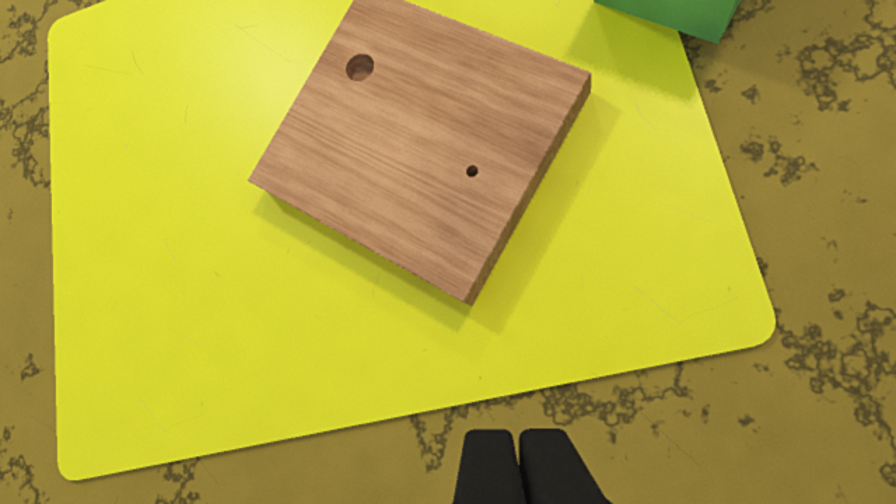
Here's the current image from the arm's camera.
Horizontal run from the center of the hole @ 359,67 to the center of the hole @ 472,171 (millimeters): 76
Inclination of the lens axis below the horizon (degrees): 72
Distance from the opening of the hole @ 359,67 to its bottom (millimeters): 8
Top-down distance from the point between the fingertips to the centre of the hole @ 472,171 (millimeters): 105
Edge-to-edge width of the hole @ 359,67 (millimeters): 14
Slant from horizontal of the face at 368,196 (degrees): 0
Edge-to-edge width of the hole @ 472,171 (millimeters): 5
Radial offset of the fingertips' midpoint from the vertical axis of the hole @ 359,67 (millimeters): 177
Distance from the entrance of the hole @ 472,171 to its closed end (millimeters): 7
